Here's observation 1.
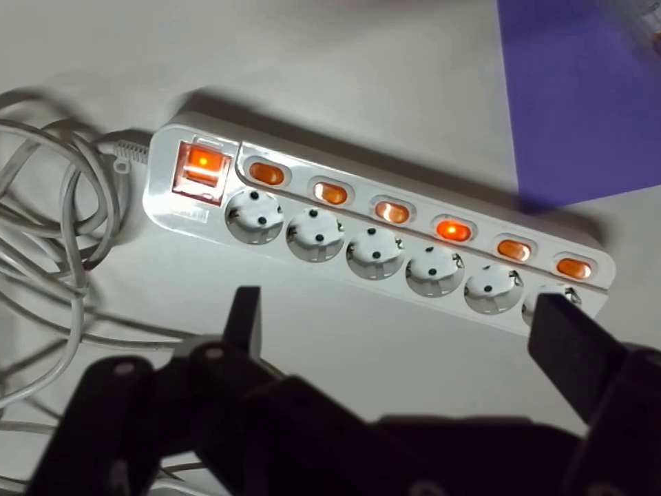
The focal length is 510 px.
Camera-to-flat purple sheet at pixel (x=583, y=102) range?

13.0 inches

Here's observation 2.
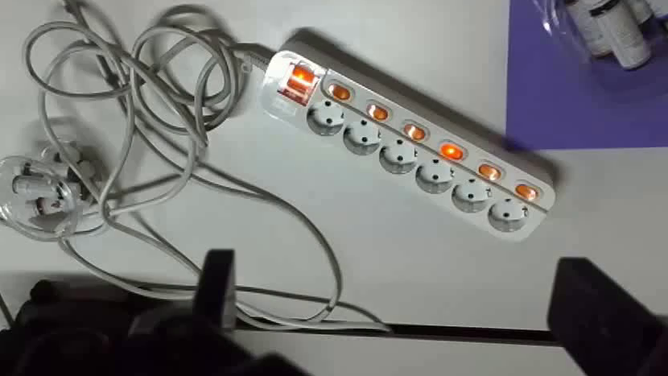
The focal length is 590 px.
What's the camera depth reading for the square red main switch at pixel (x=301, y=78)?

23.2 inches

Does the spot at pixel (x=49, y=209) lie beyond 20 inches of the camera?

yes

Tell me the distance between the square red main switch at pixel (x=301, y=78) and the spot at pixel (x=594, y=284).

18.6 inches

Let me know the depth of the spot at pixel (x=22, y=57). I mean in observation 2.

26.8 inches

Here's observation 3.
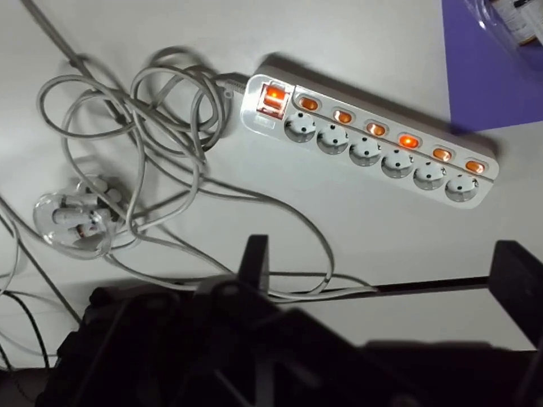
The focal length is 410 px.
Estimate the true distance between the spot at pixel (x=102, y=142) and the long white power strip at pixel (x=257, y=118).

10.1 inches

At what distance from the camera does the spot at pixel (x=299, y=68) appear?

19.6 inches

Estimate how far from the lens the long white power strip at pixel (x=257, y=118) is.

19.8 inches

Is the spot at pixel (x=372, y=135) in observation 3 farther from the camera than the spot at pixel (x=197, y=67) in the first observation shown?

yes

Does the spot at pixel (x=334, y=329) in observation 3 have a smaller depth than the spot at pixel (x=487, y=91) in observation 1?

no

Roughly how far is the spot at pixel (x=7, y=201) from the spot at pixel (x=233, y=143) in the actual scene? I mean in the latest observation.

16.9 inches

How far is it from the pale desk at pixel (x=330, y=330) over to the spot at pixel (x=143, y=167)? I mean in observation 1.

7.6 inches

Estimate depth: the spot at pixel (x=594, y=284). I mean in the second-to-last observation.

5.7 inches

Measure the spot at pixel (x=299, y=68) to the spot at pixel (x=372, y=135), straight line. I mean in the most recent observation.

4.7 inches

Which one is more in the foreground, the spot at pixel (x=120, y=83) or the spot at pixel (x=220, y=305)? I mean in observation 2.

the spot at pixel (x=220, y=305)

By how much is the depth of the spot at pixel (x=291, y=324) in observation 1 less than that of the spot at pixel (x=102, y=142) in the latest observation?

8.3 inches

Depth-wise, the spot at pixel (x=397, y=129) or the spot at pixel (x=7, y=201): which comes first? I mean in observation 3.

the spot at pixel (x=397, y=129)

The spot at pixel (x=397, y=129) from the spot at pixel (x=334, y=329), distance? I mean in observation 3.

15.9 inches

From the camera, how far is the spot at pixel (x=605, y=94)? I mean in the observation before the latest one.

22.9 inches

